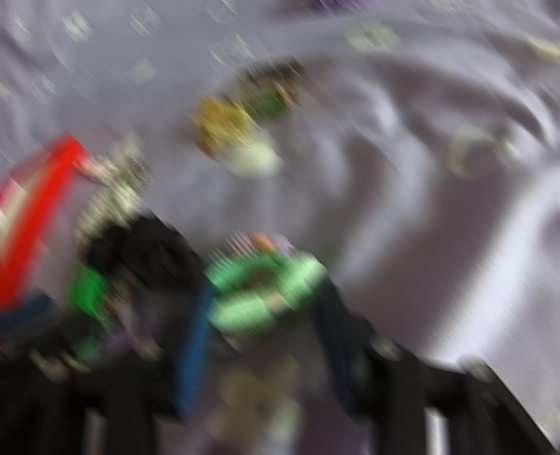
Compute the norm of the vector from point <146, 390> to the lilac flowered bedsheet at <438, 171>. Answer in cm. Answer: roughly 15.1 cm
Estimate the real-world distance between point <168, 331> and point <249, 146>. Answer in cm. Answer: roughly 14.9 cm
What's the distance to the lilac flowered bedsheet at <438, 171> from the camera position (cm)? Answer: roughly 14.3 cm
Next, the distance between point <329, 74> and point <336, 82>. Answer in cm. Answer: roughly 1.2 cm
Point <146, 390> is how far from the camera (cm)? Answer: roughly 6.5 cm
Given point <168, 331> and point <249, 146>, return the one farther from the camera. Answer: point <249, 146>
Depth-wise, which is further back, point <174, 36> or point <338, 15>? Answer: point <174, 36>
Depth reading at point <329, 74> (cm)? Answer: roughly 21.2 cm
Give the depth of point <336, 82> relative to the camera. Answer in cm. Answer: roughly 20.6 cm
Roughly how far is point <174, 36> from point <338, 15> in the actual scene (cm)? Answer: roughly 24.4 cm
